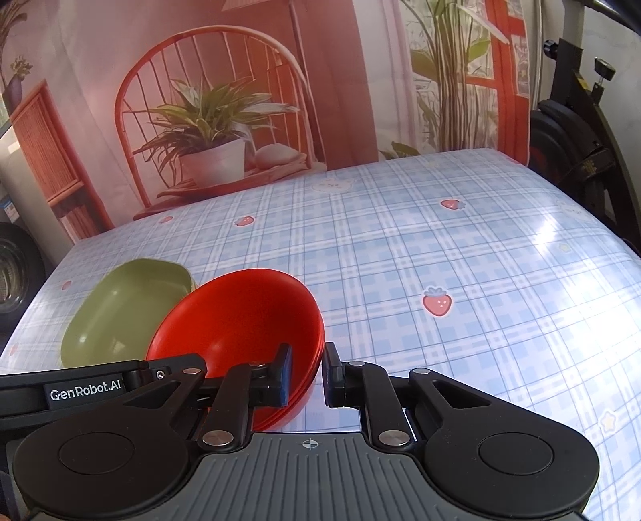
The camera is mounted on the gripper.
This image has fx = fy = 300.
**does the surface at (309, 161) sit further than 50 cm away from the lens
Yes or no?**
yes

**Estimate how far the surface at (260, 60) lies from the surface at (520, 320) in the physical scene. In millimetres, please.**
556 mm

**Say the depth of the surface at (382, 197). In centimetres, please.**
37.1 cm

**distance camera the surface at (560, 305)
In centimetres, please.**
19.2 cm

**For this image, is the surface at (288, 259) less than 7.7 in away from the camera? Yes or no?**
no

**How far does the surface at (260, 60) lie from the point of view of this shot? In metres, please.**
0.431 m

